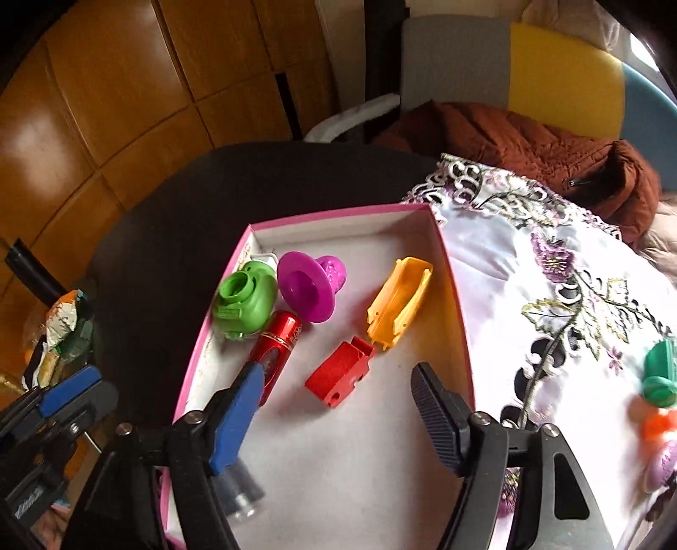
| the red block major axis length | 4.5 cm |
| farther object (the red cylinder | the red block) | The red cylinder |
